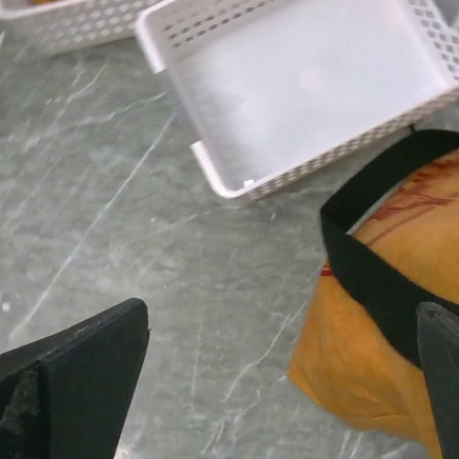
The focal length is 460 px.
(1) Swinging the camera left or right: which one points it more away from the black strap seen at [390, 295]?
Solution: Left.
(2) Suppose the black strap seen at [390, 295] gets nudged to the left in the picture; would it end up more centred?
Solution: Yes.
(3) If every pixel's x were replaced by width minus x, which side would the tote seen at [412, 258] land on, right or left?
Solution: Left.
